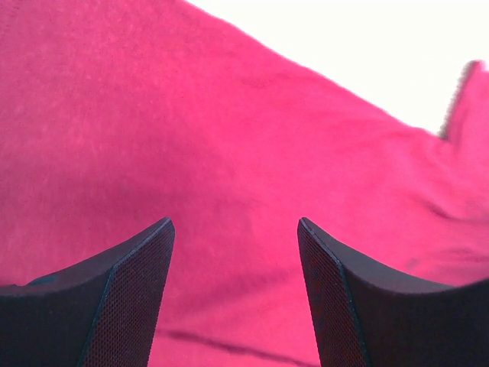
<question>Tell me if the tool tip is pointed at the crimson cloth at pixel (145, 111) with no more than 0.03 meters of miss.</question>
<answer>no</answer>
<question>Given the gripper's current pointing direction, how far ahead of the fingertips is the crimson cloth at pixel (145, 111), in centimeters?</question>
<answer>roughly 9.1 centimeters</answer>
